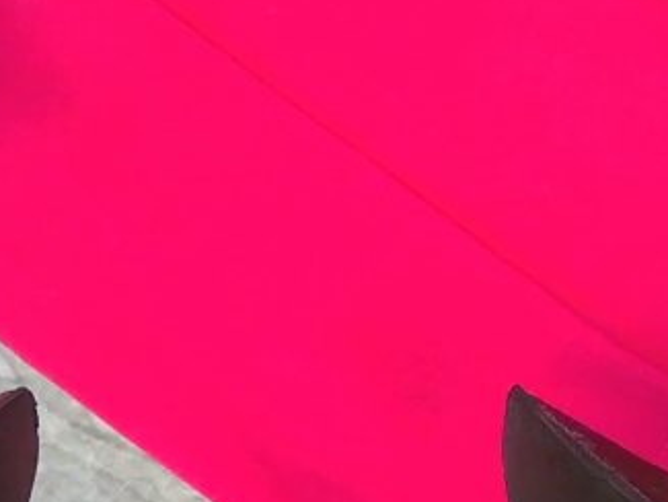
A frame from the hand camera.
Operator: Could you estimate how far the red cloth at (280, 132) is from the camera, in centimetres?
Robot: 23 centimeters
